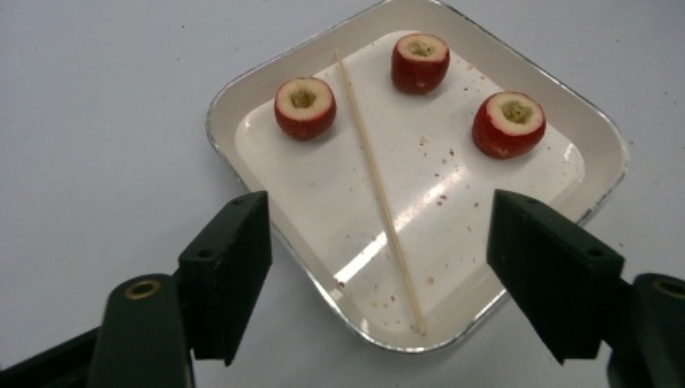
A string stretched from pixel (273, 139) to the thin wooden skewer at pixel (377, 189) would measure 5.8 cm.
From the viewpoint of this photo, pixel (149, 110) is 18.7 cm away.
Depth-wise, of pixel (556, 31) and the thin wooden skewer at pixel (377, 189), the nearer is the thin wooden skewer at pixel (377, 189).
The segment joining pixel (545, 62) and pixel (97, 262) has a length of 25.3 cm.
Taking depth into account, pixel (556, 31) and pixel (414, 18) are 9.0 cm apart.
Going straight from pixel (341, 217) to pixel (149, 110) covers 12.2 cm.
